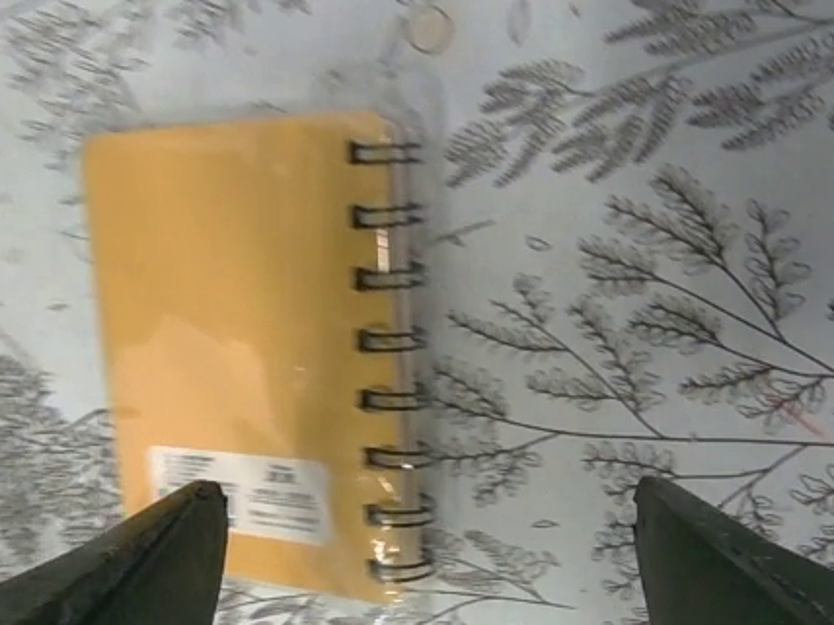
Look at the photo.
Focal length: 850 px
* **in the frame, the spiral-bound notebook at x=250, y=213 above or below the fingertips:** Above.
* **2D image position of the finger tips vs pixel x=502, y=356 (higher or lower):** Lower.
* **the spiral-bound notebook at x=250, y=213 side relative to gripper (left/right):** Left.
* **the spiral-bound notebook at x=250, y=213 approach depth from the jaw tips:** 65 mm.
